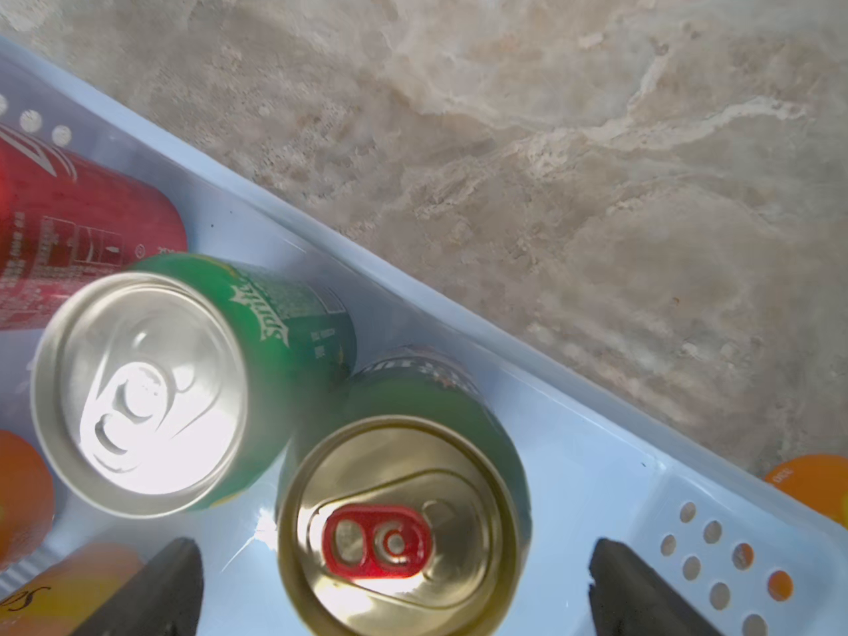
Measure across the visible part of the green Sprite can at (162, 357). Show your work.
Physical span: about 6.1 cm
Opposite edges: (82, 288), (276, 456)
Span in pixels = sqrt((276 - 82)^2 + (456 - 288)^2) = 257 px
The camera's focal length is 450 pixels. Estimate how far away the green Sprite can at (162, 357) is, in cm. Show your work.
Depth = focal length * physical span / span in pixels = 450 * 6.1 / 257 = 10.7 cm
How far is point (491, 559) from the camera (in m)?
0.099
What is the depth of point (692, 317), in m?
0.203
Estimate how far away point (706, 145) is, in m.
0.202
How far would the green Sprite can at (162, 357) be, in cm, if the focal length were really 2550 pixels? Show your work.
Depth = focal length * physical span / span in pixels = 2550 * 6.1 / 257 = 60.5 cm
